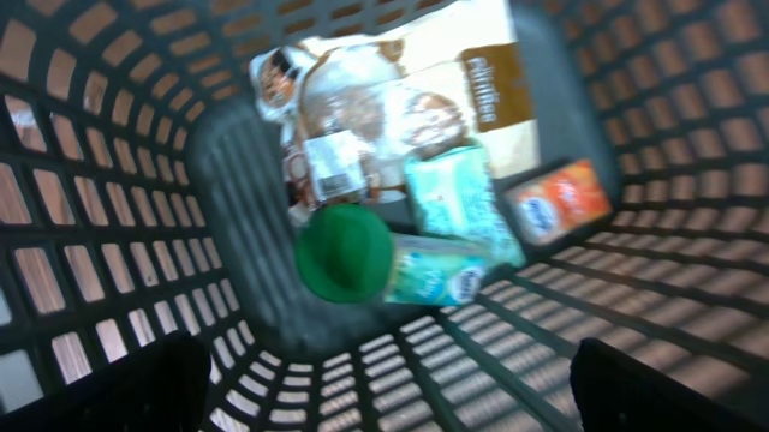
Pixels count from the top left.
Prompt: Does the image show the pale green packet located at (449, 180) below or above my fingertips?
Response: above

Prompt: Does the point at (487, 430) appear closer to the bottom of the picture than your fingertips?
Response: yes

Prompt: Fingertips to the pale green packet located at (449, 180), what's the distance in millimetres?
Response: 242 mm

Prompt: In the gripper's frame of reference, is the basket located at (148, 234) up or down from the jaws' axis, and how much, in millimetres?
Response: down 39 mm

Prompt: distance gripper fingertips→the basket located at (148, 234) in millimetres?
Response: 196 mm

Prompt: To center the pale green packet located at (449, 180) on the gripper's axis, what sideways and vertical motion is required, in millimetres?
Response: right 53 mm, down 43 mm

